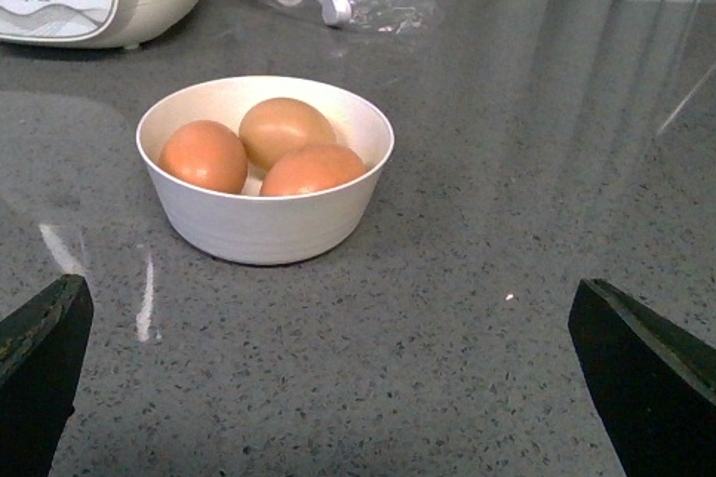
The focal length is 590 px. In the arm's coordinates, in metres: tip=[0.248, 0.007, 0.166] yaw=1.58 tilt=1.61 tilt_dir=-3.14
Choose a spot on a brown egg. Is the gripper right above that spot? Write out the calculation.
Brown egg: at (203, 153)
Where the gripper would land: below the picture
Gap right in the picture ~ -0.041 m
Gap up in the picture ~ 0.161 m
Picture right, in the arm's axes = (cos(yaw), sin(yaw)) = (cos(1.58), sin(1.58)) = (-0.009, 1.000)
Picture up, in the arm's axes = (-sin(yaw), cos(yaw)) = (-1.000, -0.009)
Move = gap right * picture right + gap up * picture up = -0.041 * (-0.009, 1.000) + 0.161 * (-1.000, -0.009) = (-0.161, -0.042) m
New position = tip + move = (0.248, 0.007) + (-0.161, -0.042) = (0.087, -0.035) m
Length of the move = sqrt((-0.161)**2 + (-0.042)**2) = 0.166 m
Lined up (within 0.02 m)? 0.166 >= 0.02, so no
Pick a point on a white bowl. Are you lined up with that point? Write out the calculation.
White bowl: at (249, 228)
Where the gripper would land: below the picture
Gap right in the picture ~ -0.019 m
Gap up in the picture ~ 0.121 m
Picture right, in the arm's axes = (cos(yaw), sin(yaw)) = (cos(1.58), sin(1.58)) = (-0.009, 1.000)
Picture up, in the arm's axes = (-sin(yaw), cos(yaw)) = (-1.000, -0.009)
Move = gap right * picture right + gap up * picture up = -0.019 * (-0.009, 1.000) + 0.121 * (-1.000, -0.009) = (-0.121, -0.020) m
New position = tip + move = (0.248, 0.007) + (-0.121, -0.020) = (0.127, -0.013) m
Length of the move = sqrt((-0.121)**2 + (-0.020)**2) = 0.123 m
Lined up (within 0.02 m)? 0.123 >= 0.02, so no
